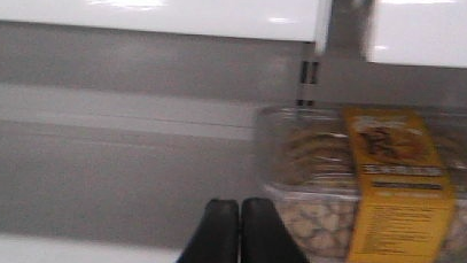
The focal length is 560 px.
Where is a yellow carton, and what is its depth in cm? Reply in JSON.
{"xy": [407, 200], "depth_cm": 44.4}
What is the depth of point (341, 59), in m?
0.631
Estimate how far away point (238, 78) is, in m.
0.661
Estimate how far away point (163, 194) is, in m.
0.597
